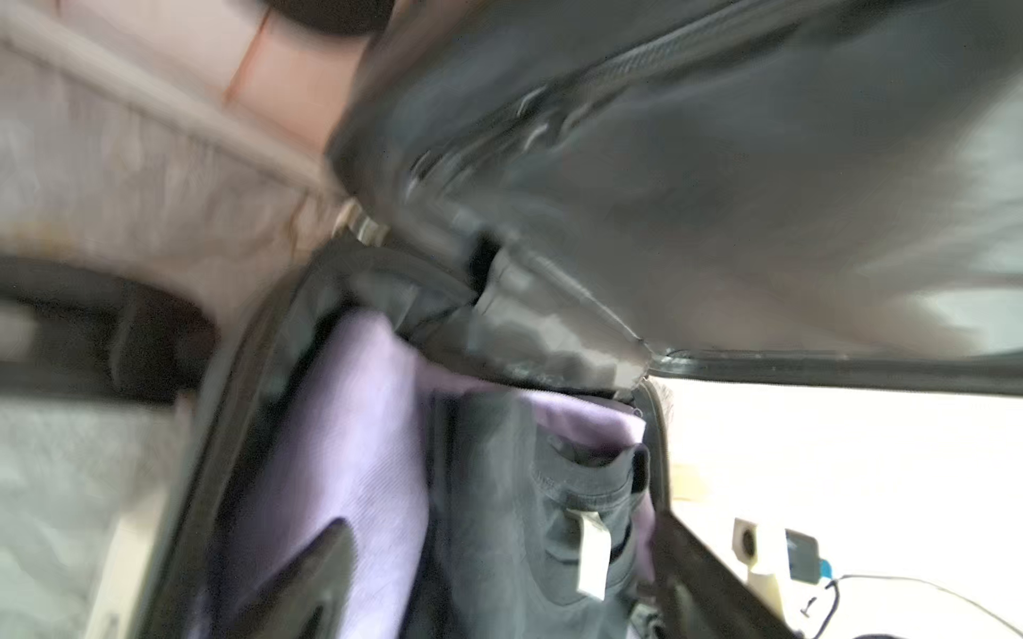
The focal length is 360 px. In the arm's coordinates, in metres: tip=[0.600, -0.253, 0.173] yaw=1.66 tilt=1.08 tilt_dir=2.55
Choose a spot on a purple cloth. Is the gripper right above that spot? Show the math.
Purple cloth: at (342, 467)
Going straight down, the gripper lands at: (384, 514)
Offset right in the picture: about -0.020 m
Offset up in the picture: about 0.016 m
Picture right, in the arm's axes = (cos(yaw), sin(yaw)) = (cos(1.66), sin(1.66)) = (-0.089, 0.996)
Picture up, in the arm's axes = (-sin(yaw), cos(yaw)) = (-0.996, -0.089)
Move = offset right * picture right + offset up * picture up = -0.020 * (-0.089, 0.996) + 0.016 * (-0.996, -0.089) = (-0.014, -0.021) m
New position = tip + move = (0.600, -0.253) + (-0.014, -0.021) = (0.586, -0.274) m
Distance to move = sqrt((-0.014)^2 + (-0.021)^2) = 0.025 m
Lined up (within 0.02 m)? 0.025 >= 0.02, so no
